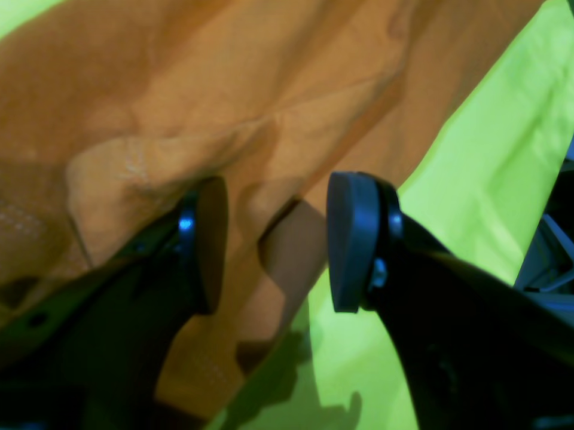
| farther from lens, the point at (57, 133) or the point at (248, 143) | The point at (248, 143) |
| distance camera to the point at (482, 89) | 25 cm |
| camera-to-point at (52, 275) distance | 10 cm |
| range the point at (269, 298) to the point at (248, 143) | 7 cm |
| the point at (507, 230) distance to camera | 24 cm |
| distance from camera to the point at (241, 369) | 14 cm |
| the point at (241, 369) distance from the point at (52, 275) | 8 cm |
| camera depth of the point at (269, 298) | 15 cm |
